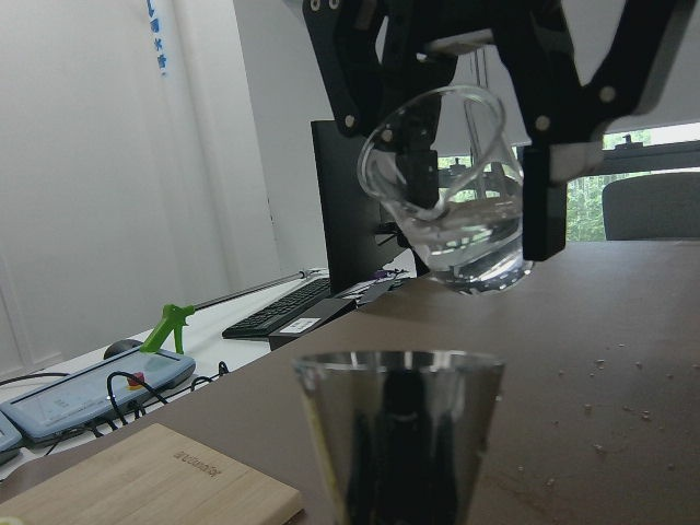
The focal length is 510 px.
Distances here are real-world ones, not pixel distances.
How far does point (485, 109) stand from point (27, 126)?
8.408 ft

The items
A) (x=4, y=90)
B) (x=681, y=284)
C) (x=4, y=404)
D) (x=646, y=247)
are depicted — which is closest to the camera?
(x=681, y=284)

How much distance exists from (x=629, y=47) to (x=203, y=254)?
102.82 inches

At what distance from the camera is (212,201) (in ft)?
8.430

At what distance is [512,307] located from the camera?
0.837m

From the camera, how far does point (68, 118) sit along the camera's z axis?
7.655 ft

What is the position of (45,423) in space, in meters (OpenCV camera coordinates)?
(-0.498, 0.259, 0.827)

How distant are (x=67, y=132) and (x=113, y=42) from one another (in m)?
0.516

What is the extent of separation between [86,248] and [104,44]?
0.986m

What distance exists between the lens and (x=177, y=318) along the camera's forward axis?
43.80 inches

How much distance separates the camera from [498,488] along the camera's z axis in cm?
41.6

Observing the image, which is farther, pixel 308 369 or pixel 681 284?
pixel 681 284

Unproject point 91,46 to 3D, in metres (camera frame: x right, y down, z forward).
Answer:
(-1.222, -1.033, 2.390)

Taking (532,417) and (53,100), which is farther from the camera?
(53,100)

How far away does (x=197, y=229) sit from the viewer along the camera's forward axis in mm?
2589

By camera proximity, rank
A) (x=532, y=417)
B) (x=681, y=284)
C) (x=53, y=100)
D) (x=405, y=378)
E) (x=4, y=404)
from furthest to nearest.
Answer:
(x=53, y=100) > (x=4, y=404) > (x=681, y=284) > (x=532, y=417) > (x=405, y=378)

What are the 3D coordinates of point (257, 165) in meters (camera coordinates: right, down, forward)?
(-0.431, -0.462, 2.359)

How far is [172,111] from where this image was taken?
7.893 feet

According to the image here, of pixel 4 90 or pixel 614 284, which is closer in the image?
pixel 614 284

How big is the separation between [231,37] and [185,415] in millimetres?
2052

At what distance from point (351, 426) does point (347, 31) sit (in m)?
0.156

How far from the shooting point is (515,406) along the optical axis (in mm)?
534

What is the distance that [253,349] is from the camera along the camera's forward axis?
3.563ft
